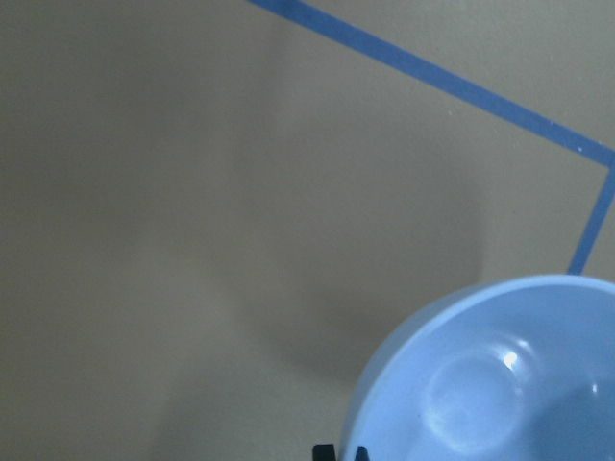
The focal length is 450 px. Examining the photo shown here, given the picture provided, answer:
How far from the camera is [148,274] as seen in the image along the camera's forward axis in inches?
8.25

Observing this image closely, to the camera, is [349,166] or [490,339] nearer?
[490,339]

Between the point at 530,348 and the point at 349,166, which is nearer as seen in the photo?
the point at 530,348

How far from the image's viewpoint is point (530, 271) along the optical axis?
24.9cm

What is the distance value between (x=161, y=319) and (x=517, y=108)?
0.686 feet

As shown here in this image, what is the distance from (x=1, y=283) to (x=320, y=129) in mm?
161

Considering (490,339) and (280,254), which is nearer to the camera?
(490,339)

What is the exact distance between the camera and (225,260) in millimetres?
215

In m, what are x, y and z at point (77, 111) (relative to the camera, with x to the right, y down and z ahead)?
(-0.100, -0.053, 0.194)

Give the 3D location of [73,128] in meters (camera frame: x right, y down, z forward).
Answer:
(-0.102, -0.046, 0.195)

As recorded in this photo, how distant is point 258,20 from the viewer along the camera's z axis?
202 millimetres

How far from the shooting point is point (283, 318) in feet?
0.739

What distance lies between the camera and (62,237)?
20.0 centimetres

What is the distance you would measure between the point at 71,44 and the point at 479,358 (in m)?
0.221

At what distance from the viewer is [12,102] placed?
189 mm

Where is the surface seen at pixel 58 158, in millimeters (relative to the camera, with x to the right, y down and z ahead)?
(-109, -32, 196)

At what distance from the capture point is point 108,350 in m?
0.211

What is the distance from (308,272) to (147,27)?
0.439ft

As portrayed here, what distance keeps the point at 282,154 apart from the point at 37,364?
0.493 ft

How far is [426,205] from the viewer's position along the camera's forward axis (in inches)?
9.09

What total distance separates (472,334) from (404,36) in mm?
143
